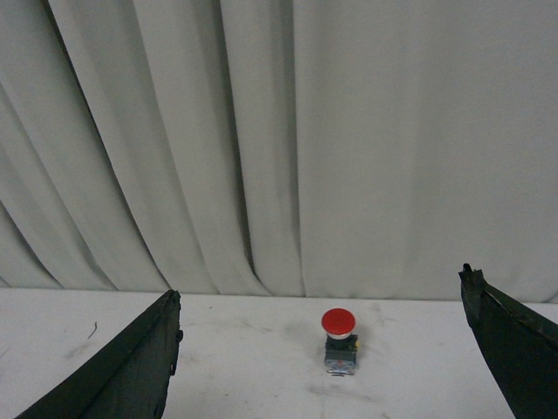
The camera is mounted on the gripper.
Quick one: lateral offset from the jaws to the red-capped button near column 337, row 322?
About 5.7 centimeters to the right, I think.
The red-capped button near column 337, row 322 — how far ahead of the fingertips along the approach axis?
Something like 20.0 centimeters.
